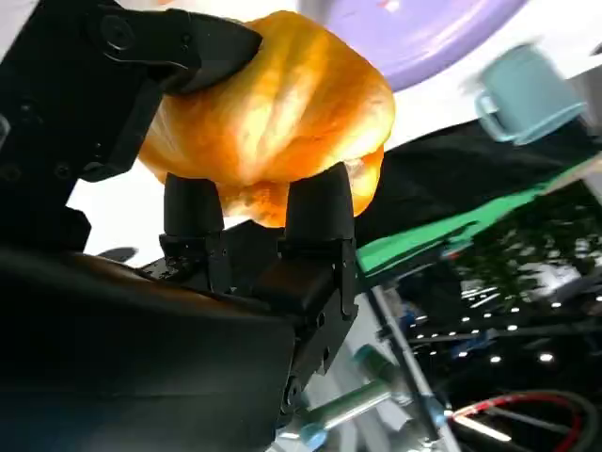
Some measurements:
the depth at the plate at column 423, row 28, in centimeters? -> 30.3 centimeters.
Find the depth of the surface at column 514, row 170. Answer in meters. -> 0.867 meters.
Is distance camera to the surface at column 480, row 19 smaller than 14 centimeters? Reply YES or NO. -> NO.
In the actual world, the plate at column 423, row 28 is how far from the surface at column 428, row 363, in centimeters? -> 497.8 centimeters.
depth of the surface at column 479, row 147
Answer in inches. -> 34.5 inches.
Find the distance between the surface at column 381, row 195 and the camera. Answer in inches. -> 33.4 inches.
